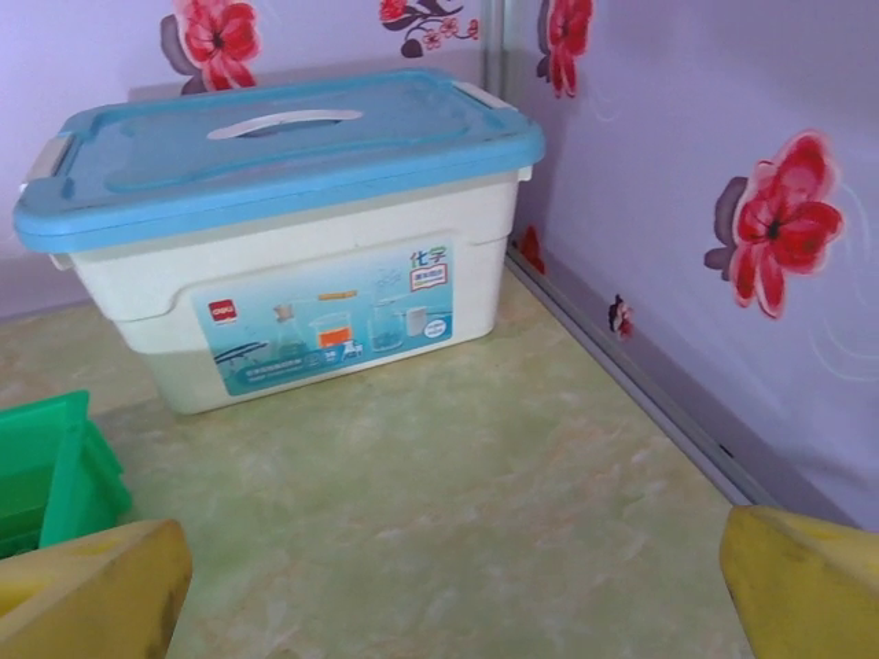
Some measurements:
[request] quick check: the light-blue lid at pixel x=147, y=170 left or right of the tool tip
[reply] left
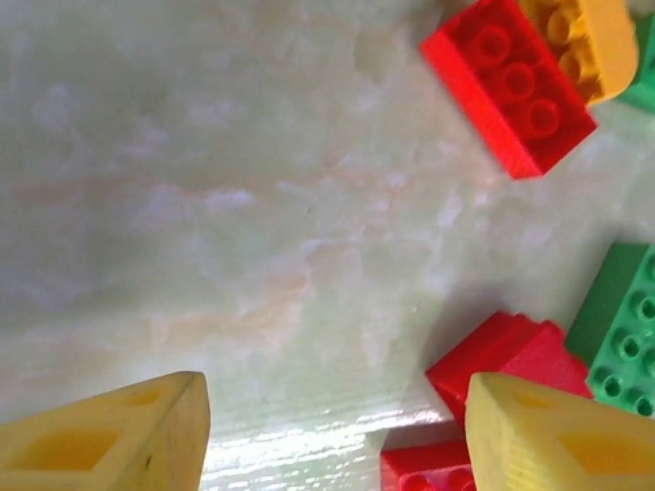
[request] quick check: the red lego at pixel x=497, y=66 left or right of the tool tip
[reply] right
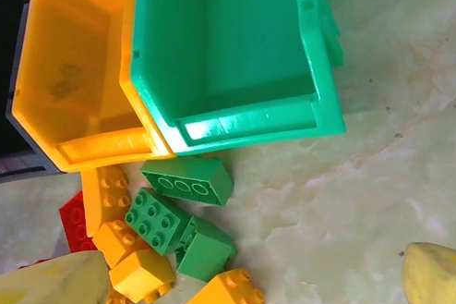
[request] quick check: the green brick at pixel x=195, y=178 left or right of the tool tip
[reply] left
